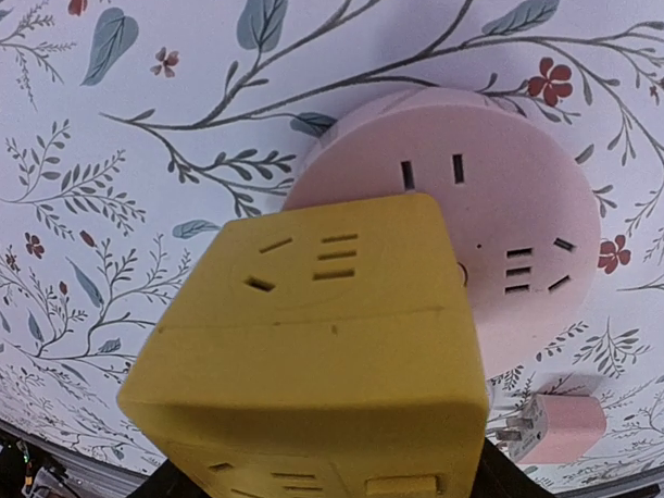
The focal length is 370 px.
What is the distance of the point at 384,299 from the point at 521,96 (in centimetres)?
8.3

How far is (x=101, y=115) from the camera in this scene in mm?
117

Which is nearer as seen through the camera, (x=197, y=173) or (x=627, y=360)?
(x=197, y=173)

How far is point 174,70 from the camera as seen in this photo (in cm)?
10.7

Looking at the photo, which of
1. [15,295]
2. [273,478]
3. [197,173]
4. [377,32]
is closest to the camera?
[273,478]

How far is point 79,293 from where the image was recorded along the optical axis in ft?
0.556

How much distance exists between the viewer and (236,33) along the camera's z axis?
3.91 inches

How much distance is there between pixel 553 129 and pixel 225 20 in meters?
0.110

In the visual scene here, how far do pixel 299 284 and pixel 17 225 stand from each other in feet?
0.605

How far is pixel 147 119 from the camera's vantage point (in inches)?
4.59

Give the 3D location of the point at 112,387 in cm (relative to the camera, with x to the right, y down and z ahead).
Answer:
(-15.3, 9.7, 21.6)

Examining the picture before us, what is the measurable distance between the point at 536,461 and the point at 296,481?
0.170 meters

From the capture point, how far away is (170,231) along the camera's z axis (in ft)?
0.461

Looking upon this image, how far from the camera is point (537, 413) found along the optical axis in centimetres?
15.9

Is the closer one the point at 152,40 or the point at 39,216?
the point at 152,40

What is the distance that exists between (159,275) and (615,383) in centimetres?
24.8

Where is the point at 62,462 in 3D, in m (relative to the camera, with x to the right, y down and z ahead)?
(-0.394, 0.312, 0.380)

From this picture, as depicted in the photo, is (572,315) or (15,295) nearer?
(572,315)

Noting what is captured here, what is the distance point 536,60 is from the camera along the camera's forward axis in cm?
9.2

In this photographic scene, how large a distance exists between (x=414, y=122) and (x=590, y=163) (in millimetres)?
72

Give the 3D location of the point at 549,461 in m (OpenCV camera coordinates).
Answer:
(0.121, 0.118, 0.159)

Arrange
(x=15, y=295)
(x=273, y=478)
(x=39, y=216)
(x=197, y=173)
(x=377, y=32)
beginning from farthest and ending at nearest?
(x=15, y=295) → (x=39, y=216) → (x=197, y=173) → (x=377, y=32) → (x=273, y=478)

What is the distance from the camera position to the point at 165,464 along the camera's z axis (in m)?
0.069
